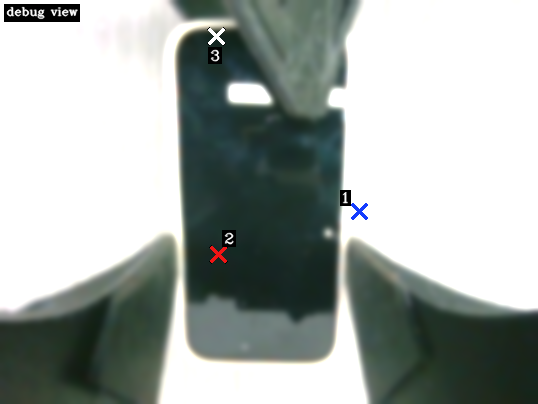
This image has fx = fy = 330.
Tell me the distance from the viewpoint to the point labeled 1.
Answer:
10.3in.
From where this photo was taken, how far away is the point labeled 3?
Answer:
5.0in.
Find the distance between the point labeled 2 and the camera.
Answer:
5.6in.
